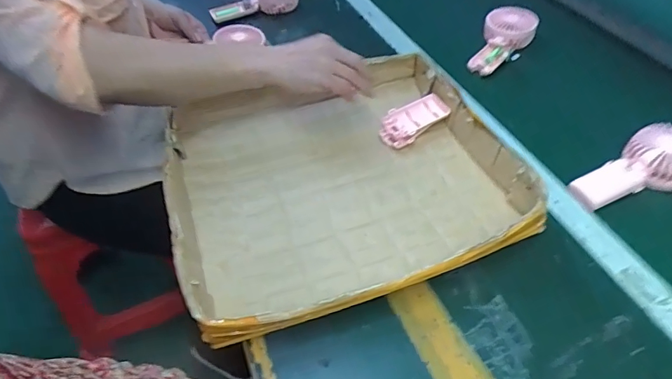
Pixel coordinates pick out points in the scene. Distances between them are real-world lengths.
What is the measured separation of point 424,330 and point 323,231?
169mm

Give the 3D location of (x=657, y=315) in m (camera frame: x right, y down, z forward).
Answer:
(0.336, 0.131, 0.477)

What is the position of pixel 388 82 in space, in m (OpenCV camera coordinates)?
(0.086, -0.175, 0.753)

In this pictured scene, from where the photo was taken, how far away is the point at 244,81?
1.976 feet

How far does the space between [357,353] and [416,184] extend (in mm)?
247

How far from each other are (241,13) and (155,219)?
0.48 meters

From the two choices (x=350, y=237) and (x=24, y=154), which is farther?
(x=24, y=154)

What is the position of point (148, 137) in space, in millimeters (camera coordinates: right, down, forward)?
(-349, -96, 851)

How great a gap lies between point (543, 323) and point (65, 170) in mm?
789

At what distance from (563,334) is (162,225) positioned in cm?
79.7

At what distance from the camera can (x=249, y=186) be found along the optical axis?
24.52 inches

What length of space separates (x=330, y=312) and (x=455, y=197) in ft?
0.79

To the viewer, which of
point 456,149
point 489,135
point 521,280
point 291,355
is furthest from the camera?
point 456,149

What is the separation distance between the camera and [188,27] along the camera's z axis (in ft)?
2.76

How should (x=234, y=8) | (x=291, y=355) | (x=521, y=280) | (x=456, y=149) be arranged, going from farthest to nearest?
(x=234, y=8) > (x=456, y=149) > (x=521, y=280) > (x=291, y=355)

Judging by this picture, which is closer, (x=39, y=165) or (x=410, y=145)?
(x=410, y=145)

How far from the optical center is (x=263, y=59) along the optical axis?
60.6cm

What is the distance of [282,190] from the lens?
617 millimetres

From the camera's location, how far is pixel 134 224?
974 millimetres

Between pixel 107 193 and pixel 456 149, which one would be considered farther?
pixel 107 193

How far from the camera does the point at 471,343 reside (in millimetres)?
464

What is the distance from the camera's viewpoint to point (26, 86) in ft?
2.47

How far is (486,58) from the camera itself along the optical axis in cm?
82.7
